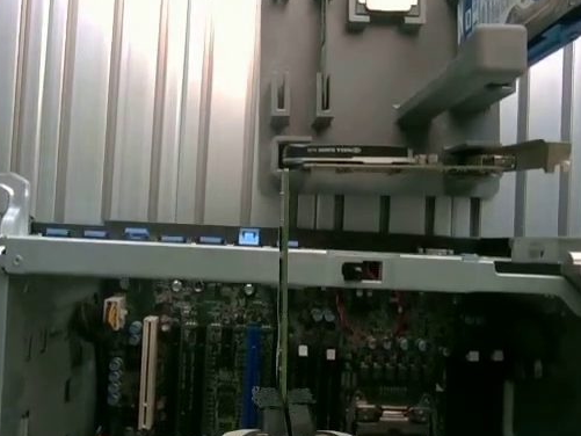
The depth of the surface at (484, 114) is 0.407 m.
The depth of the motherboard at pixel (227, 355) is 0.361 m.
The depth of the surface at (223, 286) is 0.365 m.
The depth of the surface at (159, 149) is 0.384 m.
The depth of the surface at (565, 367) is 0.315 m.
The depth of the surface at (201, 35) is 0.394 m.
